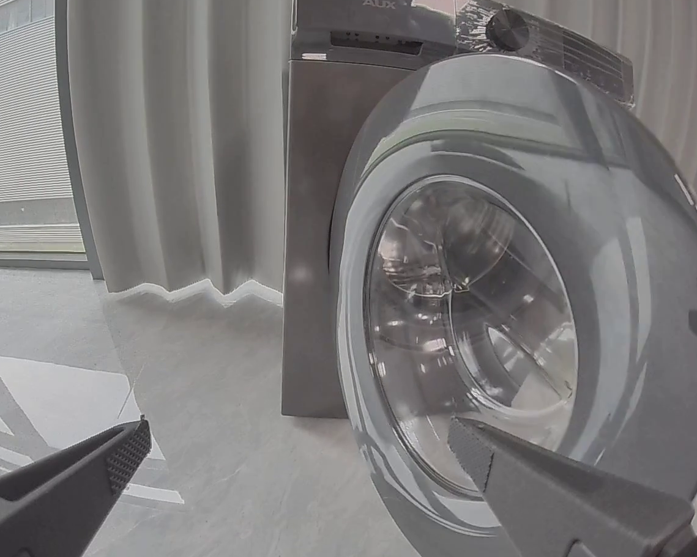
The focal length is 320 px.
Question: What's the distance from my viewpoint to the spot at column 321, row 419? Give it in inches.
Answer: 28.6 inches

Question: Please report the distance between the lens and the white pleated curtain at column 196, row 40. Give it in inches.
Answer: 26.9 inches

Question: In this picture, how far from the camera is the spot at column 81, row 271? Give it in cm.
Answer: 111.0 centimetres

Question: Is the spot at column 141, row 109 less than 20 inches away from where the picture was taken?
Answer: no

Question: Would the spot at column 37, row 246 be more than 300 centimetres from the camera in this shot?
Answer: no

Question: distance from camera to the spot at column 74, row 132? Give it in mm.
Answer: 683 millimetres

